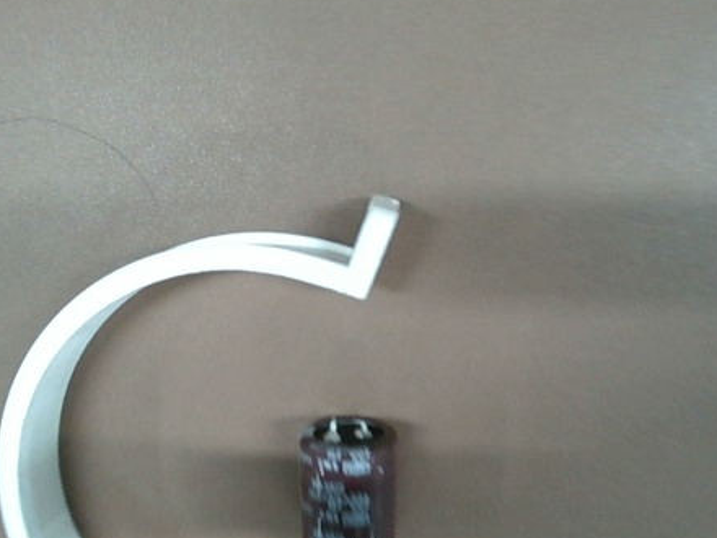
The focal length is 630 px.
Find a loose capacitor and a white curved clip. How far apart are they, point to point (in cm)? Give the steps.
Loose capacitor: at (346, 504), depth ≈ 18.5 cm
White curved clip: at (51, 423), depth ≈ 21.0 cm
Offset across the image ≈ 10.0 cm
Depth offset = 21.0 − 18.5 = 2.5 cm
Straight-line distance = √(offset across the image² + depth offset²) = √(10.0² + 2.5²) = 10.3 cm
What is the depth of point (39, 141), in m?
0.194
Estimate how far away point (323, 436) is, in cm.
19.3
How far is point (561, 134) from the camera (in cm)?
18.2
